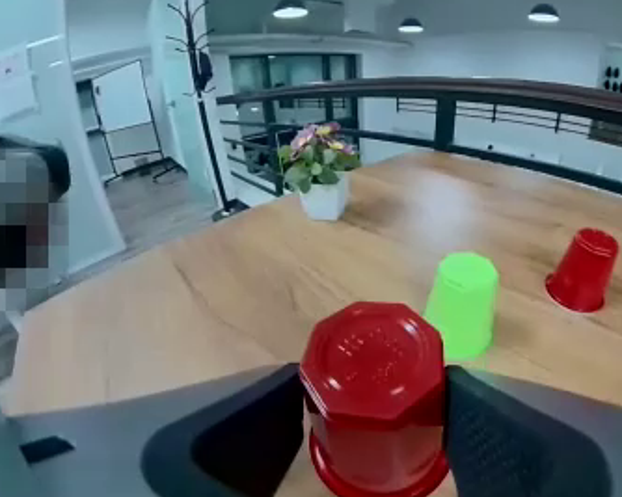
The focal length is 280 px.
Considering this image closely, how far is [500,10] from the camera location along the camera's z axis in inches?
134.51

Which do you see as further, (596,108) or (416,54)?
(416,54)

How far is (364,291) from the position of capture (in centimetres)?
31.3

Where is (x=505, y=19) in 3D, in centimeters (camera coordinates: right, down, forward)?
(333.9, -428.1, 345.1)

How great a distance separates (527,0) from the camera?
2925 millimetres

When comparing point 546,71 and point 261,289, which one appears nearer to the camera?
point 261,289

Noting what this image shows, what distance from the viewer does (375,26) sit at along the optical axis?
4.147 m

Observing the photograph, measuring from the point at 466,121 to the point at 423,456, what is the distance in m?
6.781

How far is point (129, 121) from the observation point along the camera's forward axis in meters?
3.818

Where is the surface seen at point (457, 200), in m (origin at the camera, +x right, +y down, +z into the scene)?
(0.265, -0.089, 0.465)

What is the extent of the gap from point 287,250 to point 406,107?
665.8 cm

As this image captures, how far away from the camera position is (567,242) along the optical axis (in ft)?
1.002

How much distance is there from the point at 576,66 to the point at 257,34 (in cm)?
571.9

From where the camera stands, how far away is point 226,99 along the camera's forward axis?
89.08 inches

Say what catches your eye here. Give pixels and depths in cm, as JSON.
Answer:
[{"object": "green cup", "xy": [466, 302], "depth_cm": 19.3}, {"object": "red cup", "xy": [375, 369], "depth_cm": 8.3}]

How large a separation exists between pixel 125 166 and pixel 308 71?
157.37 inches

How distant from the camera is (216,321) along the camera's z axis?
1.025 ft

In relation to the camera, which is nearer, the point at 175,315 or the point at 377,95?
the point at 175,315
